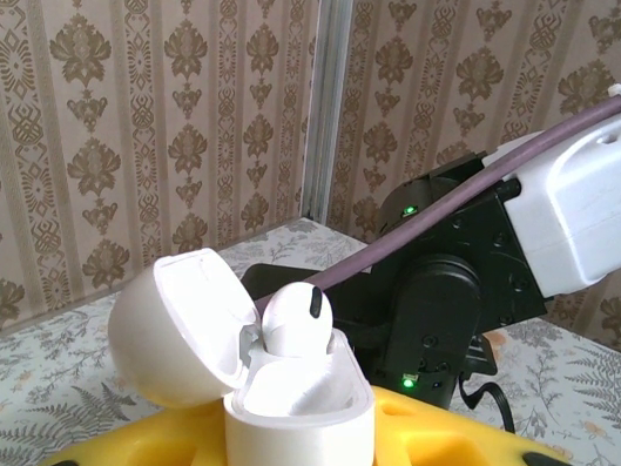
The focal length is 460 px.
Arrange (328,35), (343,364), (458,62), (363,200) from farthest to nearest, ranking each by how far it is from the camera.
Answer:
(363,200) → (328,35) → (458,62) → (343,364)

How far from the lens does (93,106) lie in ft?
1.733

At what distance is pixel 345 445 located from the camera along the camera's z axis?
2.28 inches

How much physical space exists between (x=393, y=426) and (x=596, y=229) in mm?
150

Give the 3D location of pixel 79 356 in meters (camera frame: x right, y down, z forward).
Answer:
(-0.250, 0.133, 0.479)

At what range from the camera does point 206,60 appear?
62.8 cm

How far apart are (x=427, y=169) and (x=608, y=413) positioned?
41.8 cm

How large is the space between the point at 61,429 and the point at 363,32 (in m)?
0.697

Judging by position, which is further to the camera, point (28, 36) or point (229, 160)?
point (229, 160)

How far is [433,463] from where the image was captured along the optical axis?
0.072 metres

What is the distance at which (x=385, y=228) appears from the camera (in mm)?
217

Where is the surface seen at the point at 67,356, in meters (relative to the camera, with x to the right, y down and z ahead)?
(-0.262, 0.133, 0.477)

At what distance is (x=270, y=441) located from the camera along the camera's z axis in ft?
0.183

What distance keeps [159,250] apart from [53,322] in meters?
0.189

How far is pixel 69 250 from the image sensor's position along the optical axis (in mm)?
565

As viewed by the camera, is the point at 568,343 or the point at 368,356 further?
the point at 568,343

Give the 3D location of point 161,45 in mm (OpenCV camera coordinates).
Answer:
(-188, -236, 569)

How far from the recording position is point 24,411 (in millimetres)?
407

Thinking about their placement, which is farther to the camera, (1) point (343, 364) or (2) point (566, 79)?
(2) point (566, 79)

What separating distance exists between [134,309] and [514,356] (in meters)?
0.585

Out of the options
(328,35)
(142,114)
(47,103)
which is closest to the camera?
(47,103)

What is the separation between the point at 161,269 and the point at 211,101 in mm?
643

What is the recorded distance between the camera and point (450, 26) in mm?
671
